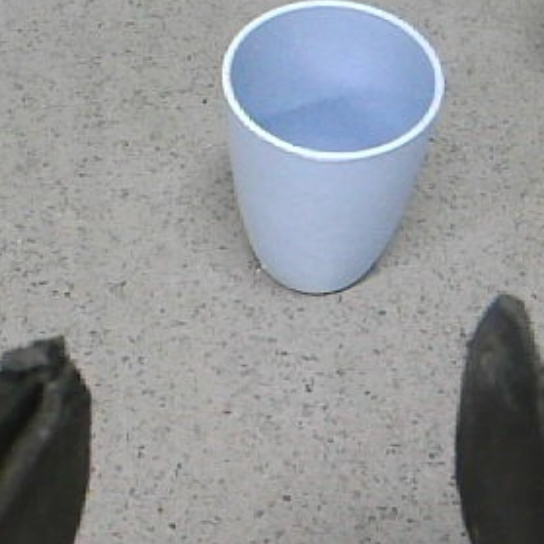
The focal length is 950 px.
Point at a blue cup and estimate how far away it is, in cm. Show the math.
Location: (334, 88)
Edge pixels: (324, 1), (354, 280)
Size in the image = sqrt((354 - 324)^2 + (280 - 1)^2) = 281 px
True size ≈ 11.3 cm
Distance from the camera = focal length * true size / size in the image = 950 * 11.3 / 281 = 38.2 cm
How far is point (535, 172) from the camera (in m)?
0.449
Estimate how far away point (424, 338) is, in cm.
39.2
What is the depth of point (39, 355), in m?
0.105
